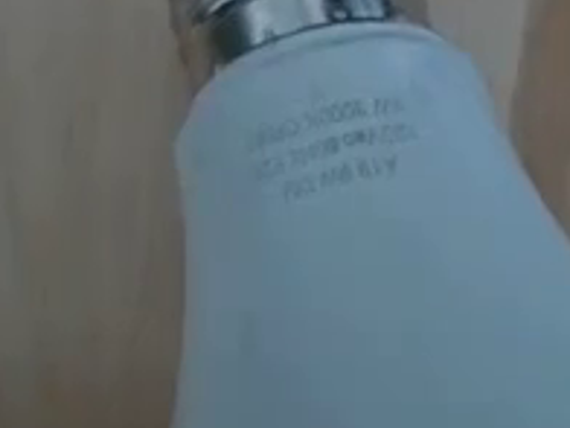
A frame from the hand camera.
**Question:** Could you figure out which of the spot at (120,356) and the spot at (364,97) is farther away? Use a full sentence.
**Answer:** When the spot at (120,356) and the spot at (364,97) are compared by camera distance, the farther is the spot at (120,356).

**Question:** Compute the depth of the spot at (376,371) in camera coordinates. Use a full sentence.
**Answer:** The depth at the spot at (376,371) is 6.8 centimetres.

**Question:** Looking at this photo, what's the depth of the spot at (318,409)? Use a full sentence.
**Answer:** The distance between the camera and the spot at (318,409) comes out to 6.8 centimetres.

